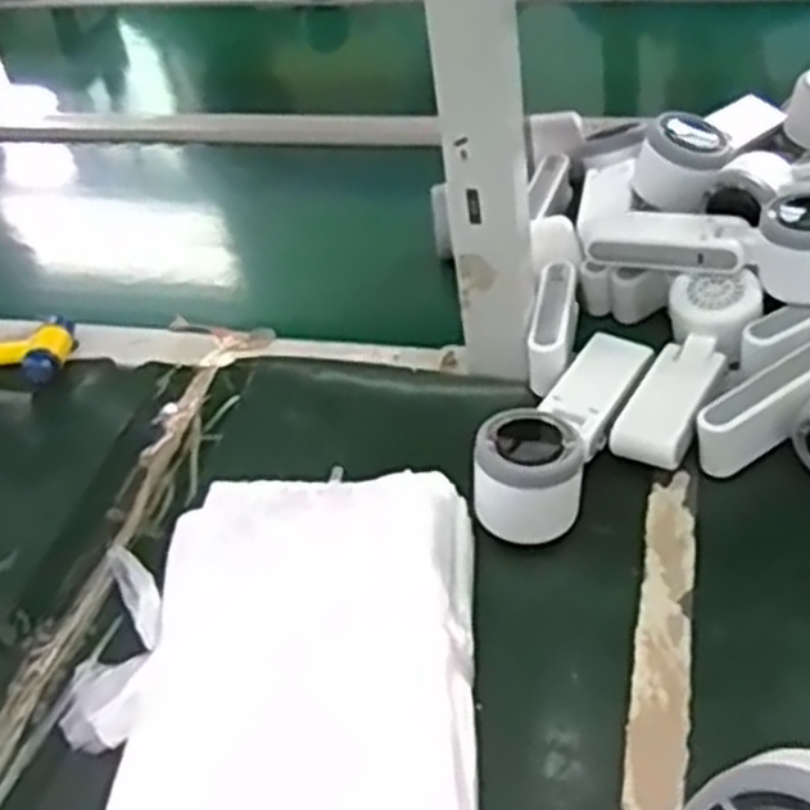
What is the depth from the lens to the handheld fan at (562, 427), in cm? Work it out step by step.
Edges: (599, 332), (502, 542)
Real span across the view ~ 13.7 cm
Span in the image = sqrt((599 - 502)**2 + (542 - 332)**2) = 231 px
Focal length ~ 1020 px
Depth = focal length * real span / span in the image = 1020 * 13.7 / 231 = 60.5 cm
